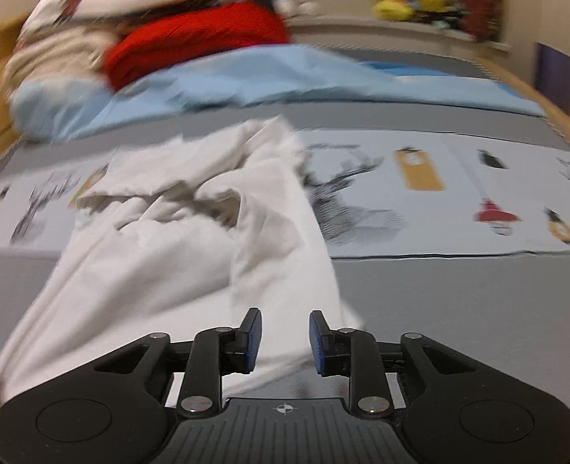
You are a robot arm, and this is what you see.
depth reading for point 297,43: 44.4 inches
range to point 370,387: 2.4 inches
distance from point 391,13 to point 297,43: 17.2 inches
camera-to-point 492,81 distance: 30.9 inches
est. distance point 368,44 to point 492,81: 21.6 inches
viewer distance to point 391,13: 38.0 inches
